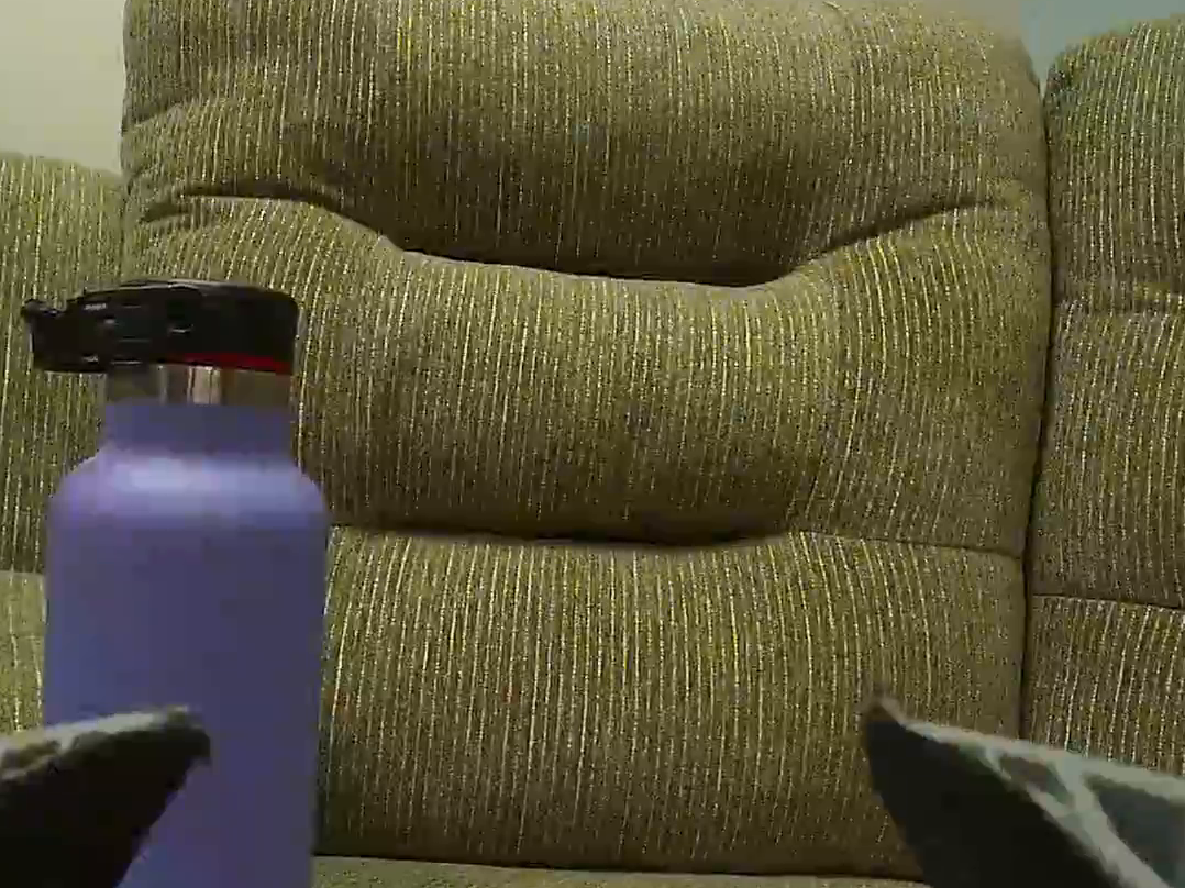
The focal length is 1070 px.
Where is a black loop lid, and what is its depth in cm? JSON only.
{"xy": [131, 325], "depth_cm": 26.0}
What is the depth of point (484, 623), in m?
0.676
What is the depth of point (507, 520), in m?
0.730
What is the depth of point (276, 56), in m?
0.755
